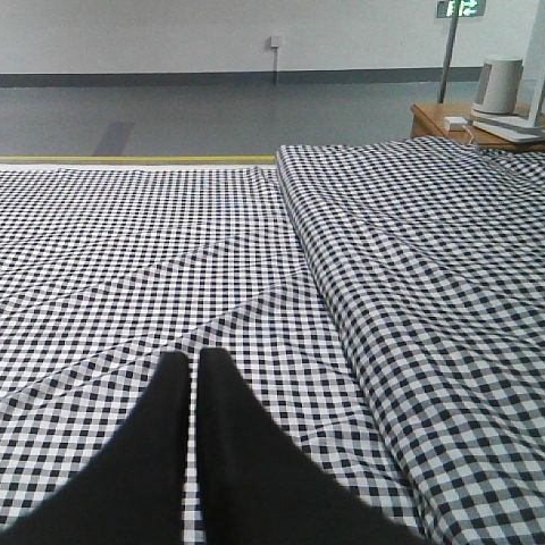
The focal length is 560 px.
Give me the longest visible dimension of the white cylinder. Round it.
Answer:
That's around 0.2 m.
